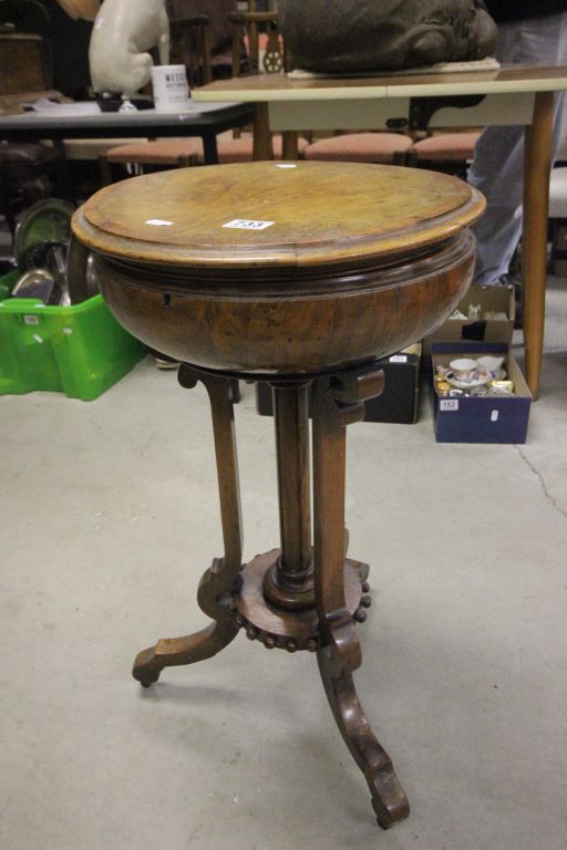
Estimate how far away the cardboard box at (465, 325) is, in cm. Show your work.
Edge pixels: (424, 340), (513, 331)
Physical size ≈ 26.5 cm
Size in the image = √((513 - 424)² + (340 - 331)²) = 89 px
Focal length ≈ 670 px
Distance = focal length × physical size / size in the image = 670 × 26.5 / 89 = 199.5 cm
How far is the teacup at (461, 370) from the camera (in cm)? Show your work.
Edge pixels: (449, 367), (477, 367)
Physical size ≈ 7.7 cm
Size in the image = 477 - 449 = 28 px
Distance = focal length × physical size / size in the image = 670 × 7.7 / 28 = 184.2 cm
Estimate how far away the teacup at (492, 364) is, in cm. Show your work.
Edge pixels: (476, 359), (504, 362)
Physical size ≈ 7.8 cm
Size in the image = √((504 - 476)² + (362 - 359)²) = 28 px
Distance = focal length × physical size / size in the image = 670 × 7.8 / 28 = 186.6 cm
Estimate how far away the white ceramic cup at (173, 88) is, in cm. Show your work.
Edge pixels: (170, 64), (170, 111)
Physical size ≈ 14.3 cm
Size in the image = 111 - 64 = 47 px
Distance = focal length × physical size / size in the image = 670 × 14.3 / 47 = 203.9 cm
